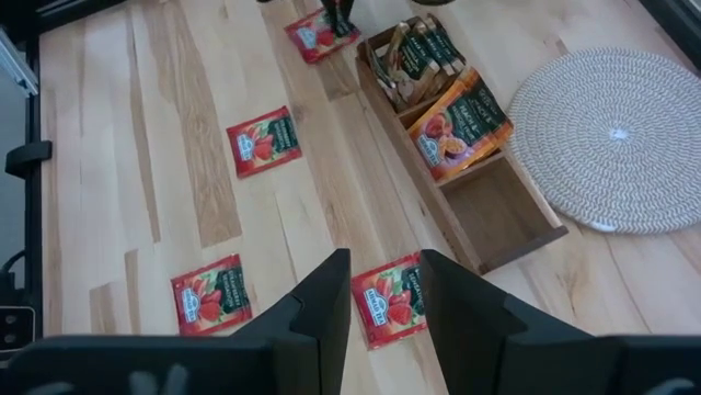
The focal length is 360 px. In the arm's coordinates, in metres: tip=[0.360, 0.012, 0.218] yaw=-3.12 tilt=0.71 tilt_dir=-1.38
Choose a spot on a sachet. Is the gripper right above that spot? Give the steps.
Sachet: at (391, 313)
Where the gripper would land: (399, 304)
Error right in the picture ≈ -0.007 m
Error up in the picture ≈ -0.008 m
Picture right, in the arm's axes = (cos(yaw), sin(yaw)) = (cos(-3.12), sin(-3.12)) = (-1.000, -0.022)
Picture up, in the arm's axes = (-sin(yaw), cos(yaw)) = (0.022, -1.000)
Move = error right × picture right + error up × picture up = -0.007 × (-1.000, -0.022) + (-0.008) × (0.022, -1.000) = (0.007, 0.008) m
Goal = tip + move = (0.360, 0.012) + (0.007, 0.008) = (0.367, 0.020) m
Distance to move = √(0.007² + 0.008²) = 0.011 m
Lined up (within 0.02 m)? 0.011 < 0.02, so yes
